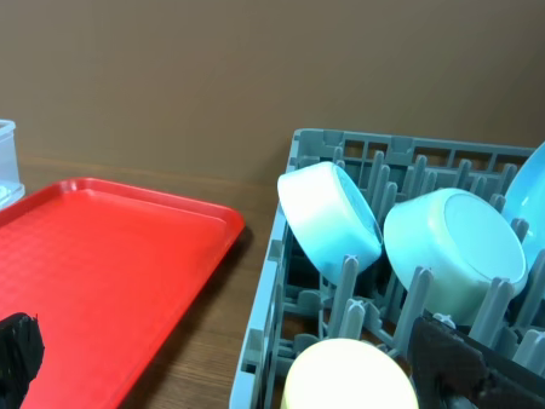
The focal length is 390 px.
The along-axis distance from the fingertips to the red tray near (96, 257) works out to 30 centimeters.
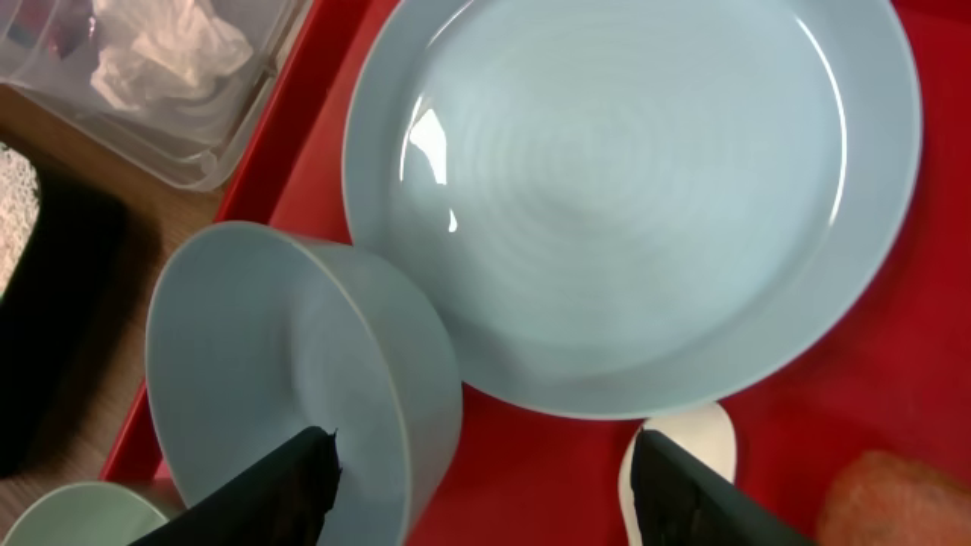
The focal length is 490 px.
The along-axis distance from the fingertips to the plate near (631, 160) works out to 11 centimeters.
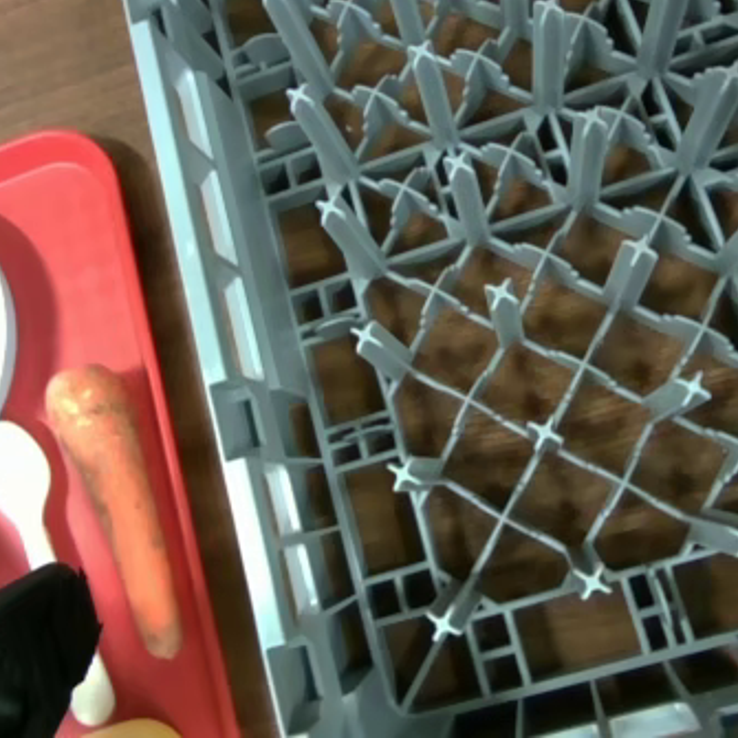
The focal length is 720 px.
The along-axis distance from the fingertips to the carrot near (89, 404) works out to 22 centimeters.
